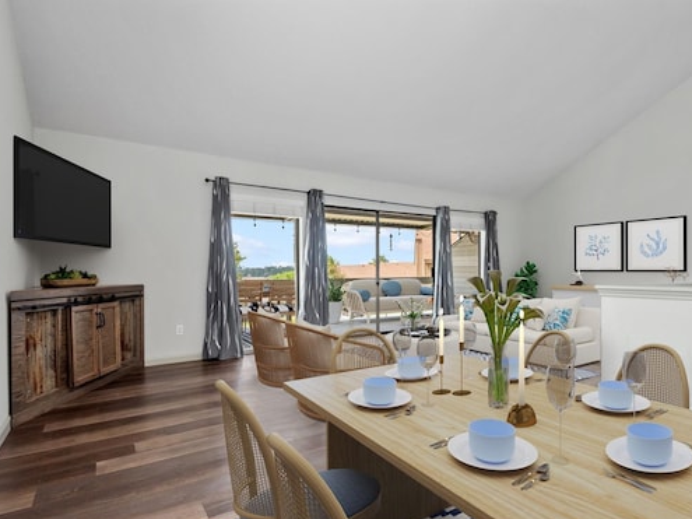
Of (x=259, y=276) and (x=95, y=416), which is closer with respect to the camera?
(x=95, y=416)

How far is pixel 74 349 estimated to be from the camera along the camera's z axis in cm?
367

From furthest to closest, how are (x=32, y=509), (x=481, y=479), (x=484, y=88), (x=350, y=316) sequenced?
(x=350, y=316) > (x=484, y=88) > (x=32, y=509) > (x=481, y=479)

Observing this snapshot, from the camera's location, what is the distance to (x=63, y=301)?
3572mm

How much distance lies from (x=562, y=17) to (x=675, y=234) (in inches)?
141

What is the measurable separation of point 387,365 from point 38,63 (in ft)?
13.0

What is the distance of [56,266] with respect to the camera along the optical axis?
455 cm

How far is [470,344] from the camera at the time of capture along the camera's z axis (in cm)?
167

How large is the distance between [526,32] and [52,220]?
184 inches

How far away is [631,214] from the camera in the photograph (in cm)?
633

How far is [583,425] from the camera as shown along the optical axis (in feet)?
3.90

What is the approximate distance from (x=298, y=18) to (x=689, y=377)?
398 centimetres

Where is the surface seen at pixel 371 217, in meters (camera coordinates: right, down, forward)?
(0.41, -0.65, 6.75)

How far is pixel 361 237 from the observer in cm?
712

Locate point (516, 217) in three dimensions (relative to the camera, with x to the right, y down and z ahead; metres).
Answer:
(3.29, -0.80, 8.08)

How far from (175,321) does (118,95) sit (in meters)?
2.38

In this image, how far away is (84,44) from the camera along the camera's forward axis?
3734 millimetres

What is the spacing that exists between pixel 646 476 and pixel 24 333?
3700mm

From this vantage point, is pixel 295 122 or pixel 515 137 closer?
pixel 295 122

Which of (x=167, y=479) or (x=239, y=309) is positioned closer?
(x=167, y=479)

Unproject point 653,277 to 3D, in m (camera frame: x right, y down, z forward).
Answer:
(4.56, 0.27, 6.05)

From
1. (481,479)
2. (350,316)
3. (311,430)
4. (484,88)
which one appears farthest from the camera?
(350,316)

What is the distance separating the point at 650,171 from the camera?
6.10 metres
